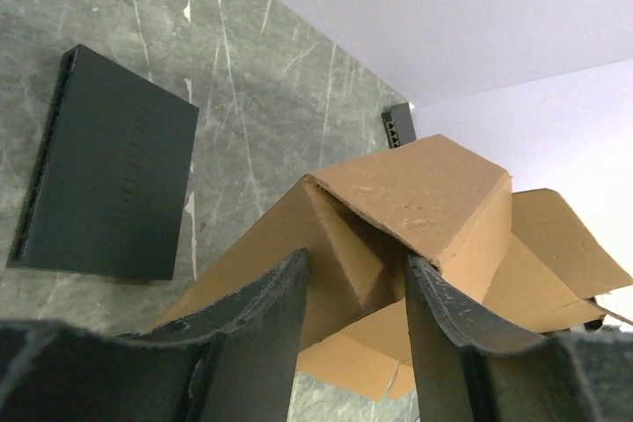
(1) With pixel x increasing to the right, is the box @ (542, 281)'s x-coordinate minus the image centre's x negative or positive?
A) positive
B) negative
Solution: A)
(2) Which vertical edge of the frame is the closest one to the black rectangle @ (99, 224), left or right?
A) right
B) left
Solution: B)
